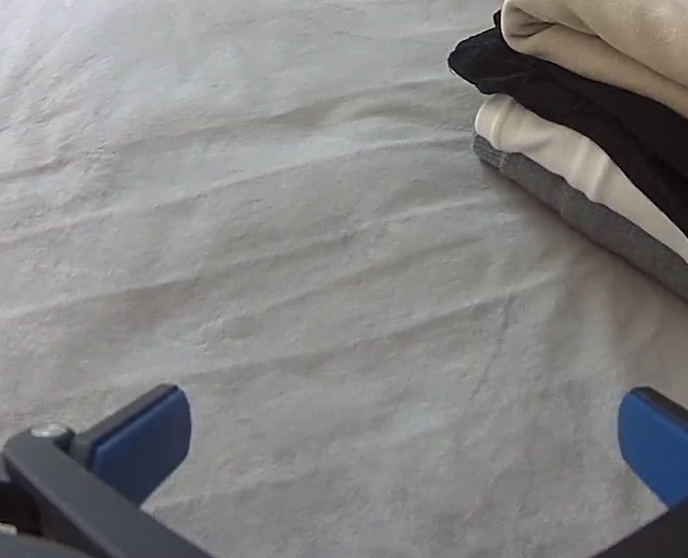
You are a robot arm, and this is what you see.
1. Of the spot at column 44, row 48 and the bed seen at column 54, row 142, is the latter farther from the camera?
No.
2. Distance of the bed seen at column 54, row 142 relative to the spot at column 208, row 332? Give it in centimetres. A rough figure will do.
20 centimetres.
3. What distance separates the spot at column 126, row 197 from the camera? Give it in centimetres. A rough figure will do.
38 centimetres.
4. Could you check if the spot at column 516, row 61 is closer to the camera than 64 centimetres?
Yes.
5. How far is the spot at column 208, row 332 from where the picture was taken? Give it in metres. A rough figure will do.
0.33 metres.
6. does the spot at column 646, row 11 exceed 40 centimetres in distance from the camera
No.
